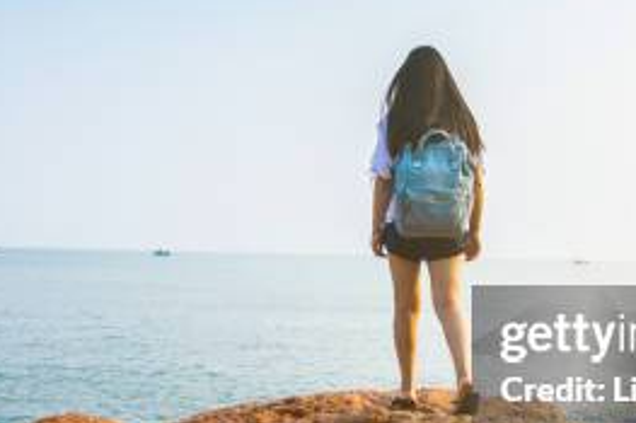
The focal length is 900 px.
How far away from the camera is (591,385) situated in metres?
10.2

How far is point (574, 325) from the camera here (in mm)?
7651

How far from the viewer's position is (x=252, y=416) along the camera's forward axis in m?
6.96

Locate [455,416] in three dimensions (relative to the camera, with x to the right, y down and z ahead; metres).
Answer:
(0.96, 1.43, 6.23)

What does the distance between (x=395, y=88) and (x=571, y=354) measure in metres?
2.89

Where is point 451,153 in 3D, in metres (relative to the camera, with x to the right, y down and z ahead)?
(0.98, -0.42, 6.53)

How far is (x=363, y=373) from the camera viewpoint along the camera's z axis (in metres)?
33.5

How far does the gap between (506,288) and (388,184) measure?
8.94 ft

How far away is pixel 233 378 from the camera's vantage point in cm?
2991

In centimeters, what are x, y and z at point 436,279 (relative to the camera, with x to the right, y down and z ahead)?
(88, 50, 664)

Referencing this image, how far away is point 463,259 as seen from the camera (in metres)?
6.80

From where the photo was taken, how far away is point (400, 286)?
6769 mm

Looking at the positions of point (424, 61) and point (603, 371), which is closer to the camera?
point (424, 61)

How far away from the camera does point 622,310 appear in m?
9.65

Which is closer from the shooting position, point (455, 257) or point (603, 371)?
point (455, 257)

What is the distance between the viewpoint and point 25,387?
2752cm

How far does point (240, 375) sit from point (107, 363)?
19.8 ft

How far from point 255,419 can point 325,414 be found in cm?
56

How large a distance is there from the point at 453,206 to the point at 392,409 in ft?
5.26

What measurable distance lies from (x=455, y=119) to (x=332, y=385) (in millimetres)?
24508
